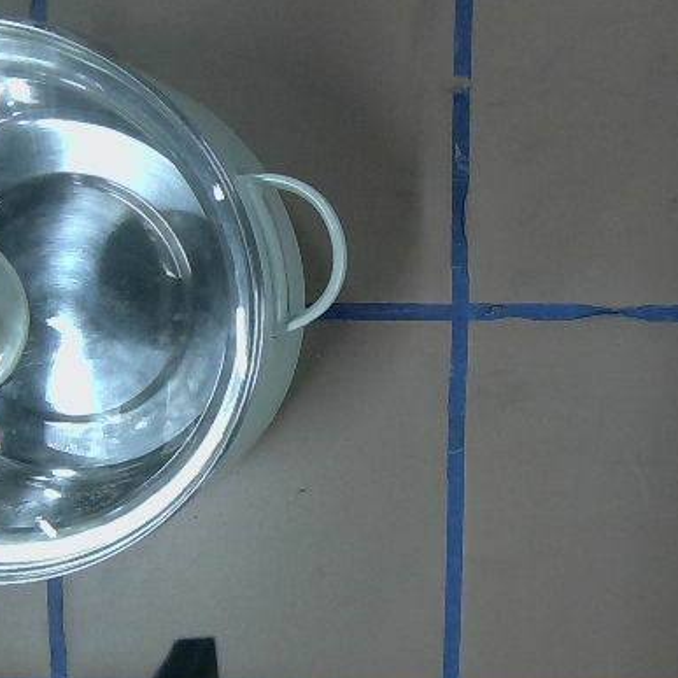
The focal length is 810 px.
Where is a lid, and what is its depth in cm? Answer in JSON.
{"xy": [100, 286], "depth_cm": 42.5}
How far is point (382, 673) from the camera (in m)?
0.502
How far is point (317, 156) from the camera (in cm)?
46.6
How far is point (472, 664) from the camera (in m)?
0.501
